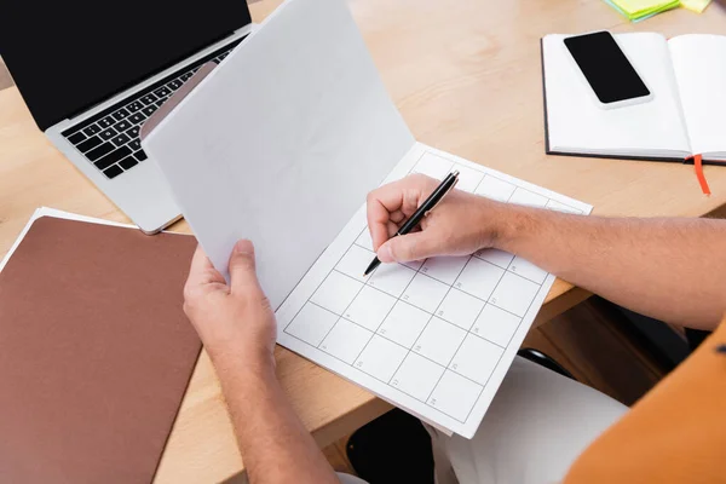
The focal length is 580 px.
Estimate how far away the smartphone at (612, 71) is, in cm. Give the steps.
Opposite edges: (563, 40), (650, 94)
Physical size across the line of sight ≈ 16.1 cm
Size in pixels = sqrt((650 - 563)^2 + (94 - 40)^2) = 102 px
Depth = focal length * physical size / size in pixels = 580 * 16.1 / 102 = 91.5 cm
